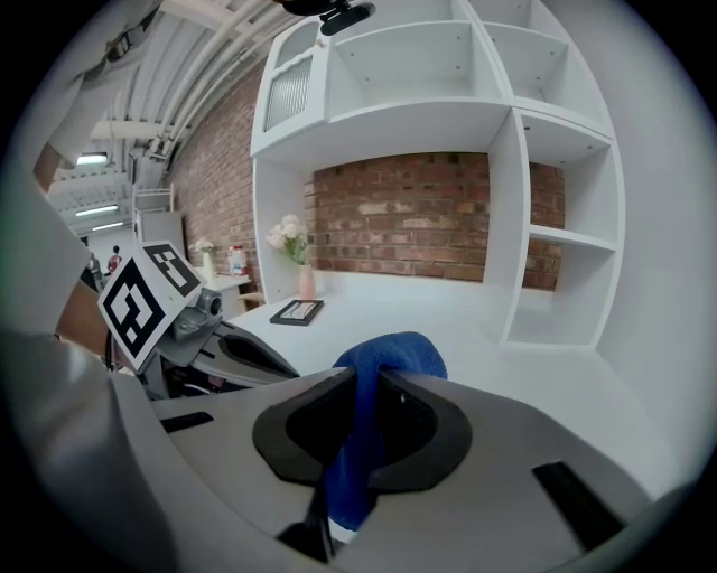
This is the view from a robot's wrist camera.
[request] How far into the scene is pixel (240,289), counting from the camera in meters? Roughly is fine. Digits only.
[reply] 0.95
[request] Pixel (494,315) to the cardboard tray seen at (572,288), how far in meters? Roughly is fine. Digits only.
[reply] Not in the image.
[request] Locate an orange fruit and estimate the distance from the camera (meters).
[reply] Orange fruit not visible.
